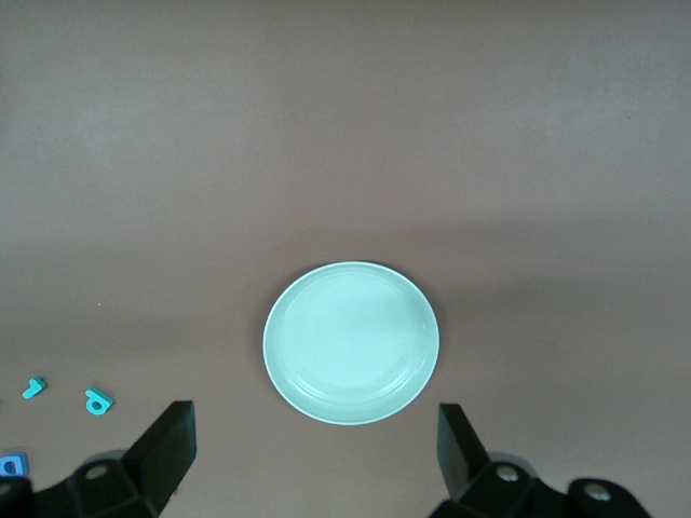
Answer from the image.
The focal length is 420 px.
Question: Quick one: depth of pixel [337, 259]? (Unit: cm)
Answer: 47.1 cm.

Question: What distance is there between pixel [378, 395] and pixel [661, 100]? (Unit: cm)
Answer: 45.4 cm.

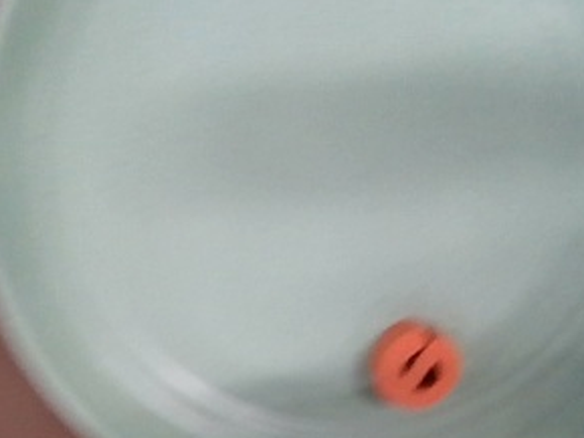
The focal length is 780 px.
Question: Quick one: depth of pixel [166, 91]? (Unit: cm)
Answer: 19.9 cm.

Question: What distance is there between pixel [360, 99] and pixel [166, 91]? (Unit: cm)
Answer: 4.9 cm.

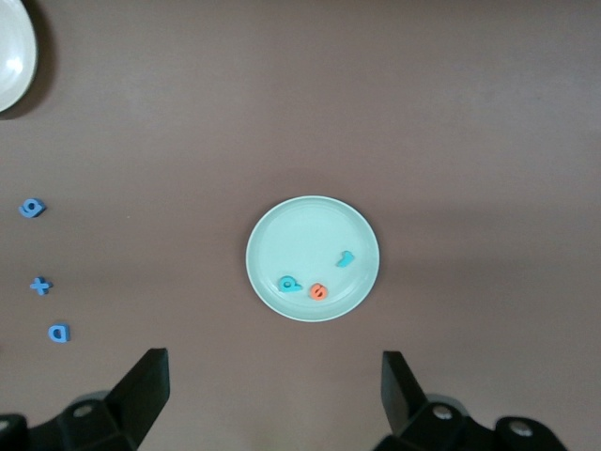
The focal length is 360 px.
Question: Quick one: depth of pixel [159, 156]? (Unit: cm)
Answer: 53.4 cm.

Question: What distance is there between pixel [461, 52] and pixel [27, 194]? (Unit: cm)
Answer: 66.9 cm.

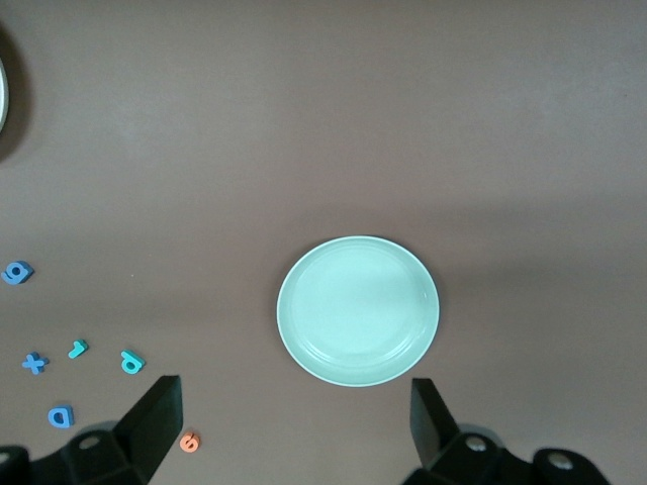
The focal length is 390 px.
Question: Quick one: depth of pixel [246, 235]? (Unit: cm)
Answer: 48.3 cm.

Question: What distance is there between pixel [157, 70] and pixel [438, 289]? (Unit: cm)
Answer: 42.3 cm.

